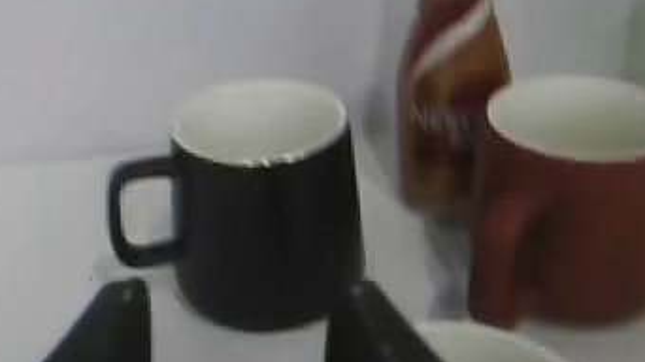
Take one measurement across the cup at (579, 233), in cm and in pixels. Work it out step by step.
Actual size ≈ 11.1 cm
Endpoints: (576, 322), (585, 77)
Size in the image = sqrt((585 - 576)^2 + (322 - 77)^2) = 245 px
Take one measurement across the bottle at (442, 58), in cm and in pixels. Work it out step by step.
Actual size ≈ 5.0 cm
Endpoints: (406, 52), (509, 69)
Size in the image = sqrt((509 - 406)^2 + (69 - 52)^2) = 104 px
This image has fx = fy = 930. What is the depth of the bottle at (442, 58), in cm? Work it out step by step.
Distance = focal length * actual size / size in the image = 930 * 5.0 / 104 = 44.7 cm
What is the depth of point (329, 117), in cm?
42.2
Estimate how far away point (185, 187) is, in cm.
40.1
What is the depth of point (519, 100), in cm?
42.2
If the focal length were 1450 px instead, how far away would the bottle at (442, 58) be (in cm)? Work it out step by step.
Distance = focal length * actual size / size in the image = 1450 * 5.0 / 104 = 69.7 cm
